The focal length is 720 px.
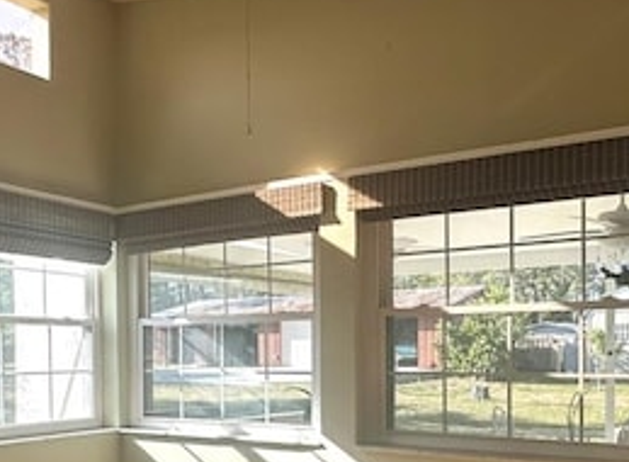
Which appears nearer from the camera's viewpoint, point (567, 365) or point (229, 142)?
point (567, 365)

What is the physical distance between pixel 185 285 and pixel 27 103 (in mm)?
1277

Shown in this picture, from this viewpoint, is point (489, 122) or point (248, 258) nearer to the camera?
point (489, 122)

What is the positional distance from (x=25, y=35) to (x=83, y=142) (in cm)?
61

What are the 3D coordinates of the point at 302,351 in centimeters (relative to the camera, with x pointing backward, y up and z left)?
(-381, -65, 7)

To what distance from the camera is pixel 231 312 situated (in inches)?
160

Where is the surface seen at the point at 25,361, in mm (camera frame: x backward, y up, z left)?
(-3947, -731, 1597)

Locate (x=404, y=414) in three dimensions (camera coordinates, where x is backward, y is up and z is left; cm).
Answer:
(-351, -92, -45)

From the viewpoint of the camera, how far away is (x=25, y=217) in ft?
12.7

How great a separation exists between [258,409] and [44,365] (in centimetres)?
124

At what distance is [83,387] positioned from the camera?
425 cm

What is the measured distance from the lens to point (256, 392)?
393cm

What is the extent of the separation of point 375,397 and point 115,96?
242 centimetres

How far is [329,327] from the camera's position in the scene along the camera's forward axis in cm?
363

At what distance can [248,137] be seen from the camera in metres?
3.99

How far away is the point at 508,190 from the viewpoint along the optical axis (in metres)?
3.20

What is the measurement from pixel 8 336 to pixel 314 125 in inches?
78.0

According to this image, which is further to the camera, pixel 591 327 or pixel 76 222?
pixel 76 222

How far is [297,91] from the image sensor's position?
12.6ft

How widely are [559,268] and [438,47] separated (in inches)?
45.6

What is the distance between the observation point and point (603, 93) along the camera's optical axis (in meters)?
3.10
